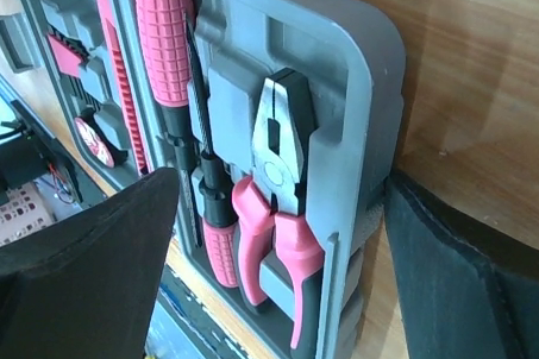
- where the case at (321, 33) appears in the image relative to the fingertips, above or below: Above.
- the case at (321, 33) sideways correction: Right 1.2 cm.
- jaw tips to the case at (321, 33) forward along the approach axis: 0.8 cm.
